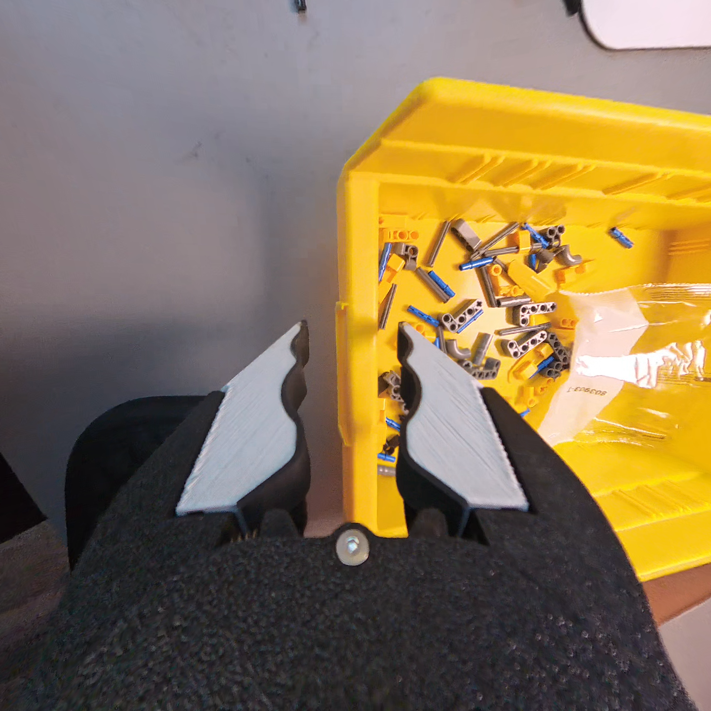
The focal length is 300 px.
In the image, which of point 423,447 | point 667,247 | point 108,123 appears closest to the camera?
point 423,447

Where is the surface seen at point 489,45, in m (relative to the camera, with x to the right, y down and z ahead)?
(0.084, -0.193, 0.186)

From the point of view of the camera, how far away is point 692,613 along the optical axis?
25.0 centimetres

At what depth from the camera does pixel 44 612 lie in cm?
86.5

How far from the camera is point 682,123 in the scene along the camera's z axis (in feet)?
0.356

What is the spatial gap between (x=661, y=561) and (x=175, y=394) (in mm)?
293

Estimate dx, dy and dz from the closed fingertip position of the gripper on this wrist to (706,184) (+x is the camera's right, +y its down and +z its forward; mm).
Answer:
(185, -76, 5)

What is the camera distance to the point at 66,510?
16.7 cm

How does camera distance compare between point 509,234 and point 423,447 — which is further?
point 509,234

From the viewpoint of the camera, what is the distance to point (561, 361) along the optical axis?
0.229m

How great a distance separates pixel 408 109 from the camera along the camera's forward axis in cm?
9.6

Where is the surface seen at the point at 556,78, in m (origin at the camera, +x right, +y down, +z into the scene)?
(0.134, -0.185, 0.199)

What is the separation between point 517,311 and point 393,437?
12.9cm

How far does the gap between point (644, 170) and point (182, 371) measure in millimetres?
263

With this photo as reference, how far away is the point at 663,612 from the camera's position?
0.247 metres

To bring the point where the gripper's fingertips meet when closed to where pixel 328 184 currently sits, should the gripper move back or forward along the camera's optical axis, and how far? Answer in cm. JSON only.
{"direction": "forward", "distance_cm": 2.9}

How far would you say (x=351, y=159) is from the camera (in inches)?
5.22

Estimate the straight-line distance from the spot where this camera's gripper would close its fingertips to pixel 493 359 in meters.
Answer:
0.121

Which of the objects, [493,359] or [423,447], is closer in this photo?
[423,447]

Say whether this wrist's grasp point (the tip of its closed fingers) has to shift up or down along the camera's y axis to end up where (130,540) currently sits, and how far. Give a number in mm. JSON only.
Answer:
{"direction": "down", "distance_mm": 49}

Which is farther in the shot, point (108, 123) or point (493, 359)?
point (493, 359)

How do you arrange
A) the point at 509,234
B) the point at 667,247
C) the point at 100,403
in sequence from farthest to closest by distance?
the point at 667,247
the point at 509,234
the point at 100,403

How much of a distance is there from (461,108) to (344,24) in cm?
13.6

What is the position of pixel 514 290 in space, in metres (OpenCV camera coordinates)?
(0.114, -0.046, 0.213)

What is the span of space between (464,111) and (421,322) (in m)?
0.126

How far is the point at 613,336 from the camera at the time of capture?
0.691ft

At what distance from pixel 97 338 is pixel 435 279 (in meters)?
0.206
